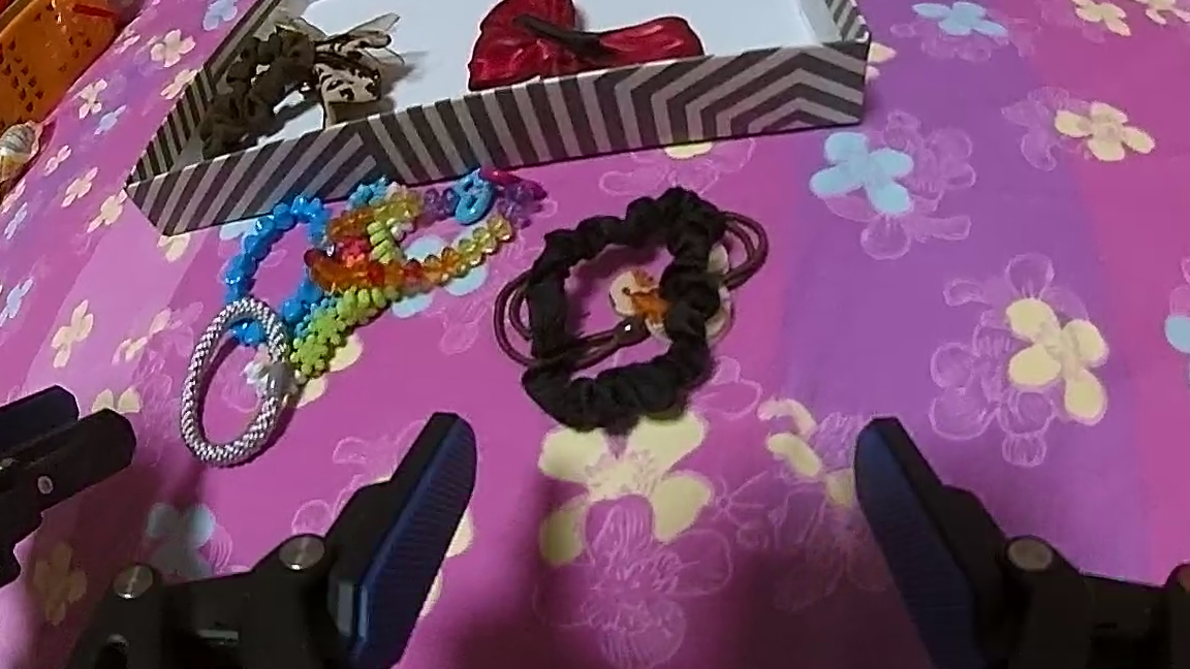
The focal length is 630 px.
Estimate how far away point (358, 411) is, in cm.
17.2
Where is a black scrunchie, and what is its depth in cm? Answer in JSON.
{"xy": [616, 397], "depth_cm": 15.1}
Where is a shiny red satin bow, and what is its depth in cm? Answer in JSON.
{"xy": [530, 34], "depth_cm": 25.2}
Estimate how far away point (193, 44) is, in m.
0.395
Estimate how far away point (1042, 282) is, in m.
0.166
